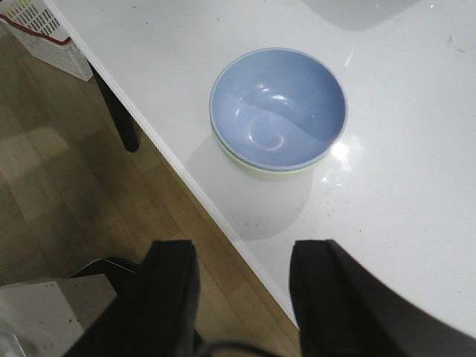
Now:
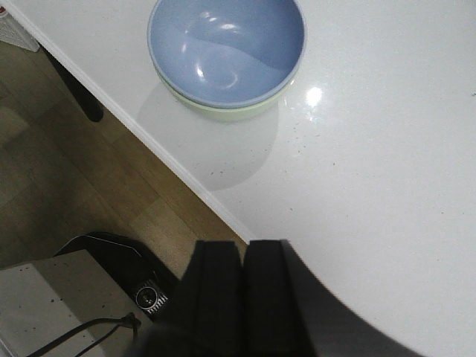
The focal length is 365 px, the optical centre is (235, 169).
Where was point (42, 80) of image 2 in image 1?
[88, 108]
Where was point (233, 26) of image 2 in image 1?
[283, 98]
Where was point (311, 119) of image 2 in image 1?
[342, 186]
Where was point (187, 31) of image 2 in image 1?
[241, 97]
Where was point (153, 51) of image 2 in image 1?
[213, 114]
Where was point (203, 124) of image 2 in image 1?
[244, 178]
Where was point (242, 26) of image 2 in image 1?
[290, 98]
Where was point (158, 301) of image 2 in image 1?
hidden
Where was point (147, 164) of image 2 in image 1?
[172, 198]
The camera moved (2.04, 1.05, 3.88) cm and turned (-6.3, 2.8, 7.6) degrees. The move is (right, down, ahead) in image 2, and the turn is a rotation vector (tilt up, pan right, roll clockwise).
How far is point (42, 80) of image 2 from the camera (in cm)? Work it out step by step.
Match in image 1: (88, 108)
Lens distortion: small
Without the rotation = (88, 108) rotated by (6.3, -2.8, -7.6) degrees = (53, 86)
Shift in x = 53 - 42 = 11 px
Pixels from centre = 53 - 235 = -182 px
Depth = (focal length * move right - pixels from centre * move ahead) / shift = (365 * 2.04 - (-182) * 3.88) / 11 = (744.6 - (-706.16)) / 11 = 1450.76 / 11 = 131.9 cm
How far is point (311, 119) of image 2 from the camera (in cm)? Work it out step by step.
Match in image 1: (342, 186)
Lens distortion: small
Without the rotation = (342, 186) rotated by (6.3, -2.8, -7.6) degrees = (322, 133)
Shift in y = 133 - 119 = 14 px
Pixels from centre = 133 - 169 = -36 px
Depth = (focal length * move down - pixels from centre * move ahead) / shift = (365 * 1.05 - (-36) * 3.88) / 14 = (383.25 - (-139.68)) / 14 = 522.93 / 14 = 37.4 cm
